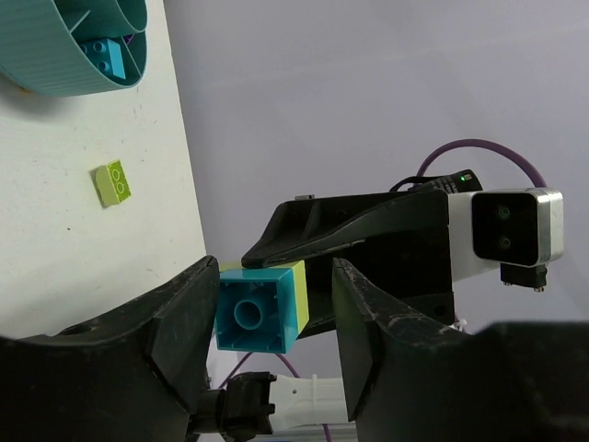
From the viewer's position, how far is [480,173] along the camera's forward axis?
71.4 centimetres

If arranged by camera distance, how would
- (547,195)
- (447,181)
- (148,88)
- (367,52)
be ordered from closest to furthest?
(547,195) < (447,181) < (148,88) < (367,52)

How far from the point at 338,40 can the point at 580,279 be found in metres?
0.683

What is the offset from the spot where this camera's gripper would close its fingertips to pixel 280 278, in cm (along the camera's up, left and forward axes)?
(-0.5, -0.2, -0.3)

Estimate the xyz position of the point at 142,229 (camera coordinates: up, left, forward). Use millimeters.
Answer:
(-7, 207, 512)

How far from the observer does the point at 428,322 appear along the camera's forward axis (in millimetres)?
81

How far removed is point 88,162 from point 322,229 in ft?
1.073

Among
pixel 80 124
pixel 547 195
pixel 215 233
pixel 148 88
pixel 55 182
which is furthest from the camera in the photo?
pixel 215 233

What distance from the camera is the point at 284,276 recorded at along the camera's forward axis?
0.151 m

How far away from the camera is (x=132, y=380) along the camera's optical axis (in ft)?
0.226

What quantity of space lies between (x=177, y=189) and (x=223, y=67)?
284 millimetres

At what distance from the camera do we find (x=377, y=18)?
2.290ft

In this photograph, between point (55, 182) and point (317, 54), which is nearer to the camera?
point (55, 182)

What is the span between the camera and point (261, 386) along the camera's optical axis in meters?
0.530

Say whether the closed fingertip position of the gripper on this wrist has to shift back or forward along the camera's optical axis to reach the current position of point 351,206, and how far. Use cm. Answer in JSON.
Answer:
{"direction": "forward", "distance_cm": 7.3}

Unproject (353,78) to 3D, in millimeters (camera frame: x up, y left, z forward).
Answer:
(292, -133, 721)

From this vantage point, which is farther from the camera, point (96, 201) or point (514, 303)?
point (514, 303)

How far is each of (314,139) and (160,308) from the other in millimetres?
693

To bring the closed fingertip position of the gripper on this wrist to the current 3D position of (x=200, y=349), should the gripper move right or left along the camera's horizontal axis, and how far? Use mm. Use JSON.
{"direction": "left", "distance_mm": 23}

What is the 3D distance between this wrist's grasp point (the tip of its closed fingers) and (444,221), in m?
0.113

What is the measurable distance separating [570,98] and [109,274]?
33.27 inches

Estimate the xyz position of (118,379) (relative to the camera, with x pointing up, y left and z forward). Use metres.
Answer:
(-0.027, 0.030, 0.063)

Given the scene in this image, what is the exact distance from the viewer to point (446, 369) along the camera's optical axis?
0.046m

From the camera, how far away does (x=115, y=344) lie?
0.063 metres

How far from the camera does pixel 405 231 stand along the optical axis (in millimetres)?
209

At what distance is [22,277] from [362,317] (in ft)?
1.092

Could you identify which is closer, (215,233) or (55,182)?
(55,182)
